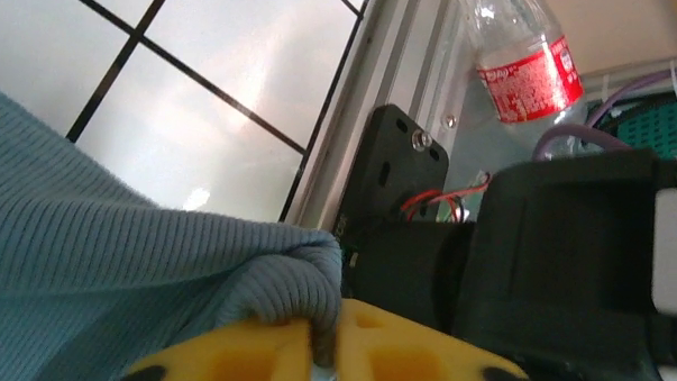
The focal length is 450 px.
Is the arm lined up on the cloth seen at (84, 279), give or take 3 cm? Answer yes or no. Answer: No.
